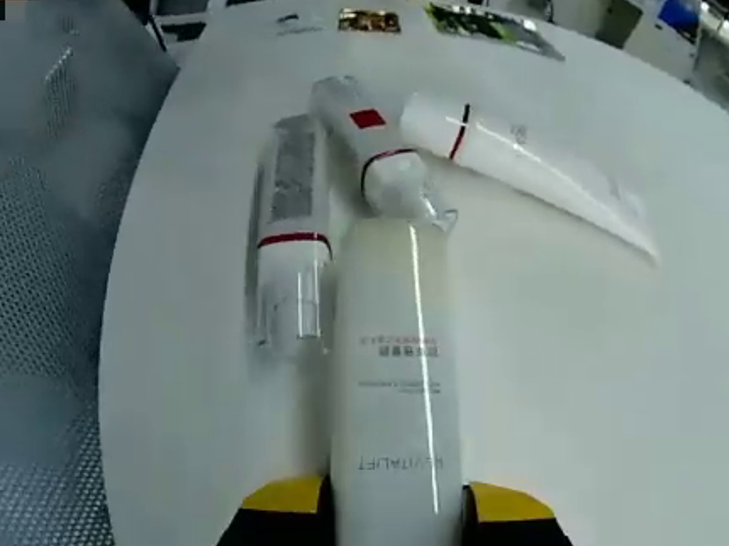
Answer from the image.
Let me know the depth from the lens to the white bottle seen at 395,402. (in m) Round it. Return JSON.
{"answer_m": 0.10}
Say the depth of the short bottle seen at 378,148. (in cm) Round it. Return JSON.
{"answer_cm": 17}
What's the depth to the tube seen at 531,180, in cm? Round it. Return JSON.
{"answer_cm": 18}
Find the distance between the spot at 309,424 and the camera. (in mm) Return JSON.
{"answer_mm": 127}
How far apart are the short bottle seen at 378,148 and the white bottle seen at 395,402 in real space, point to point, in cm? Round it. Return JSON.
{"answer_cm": 12}
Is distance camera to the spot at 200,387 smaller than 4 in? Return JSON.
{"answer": false}
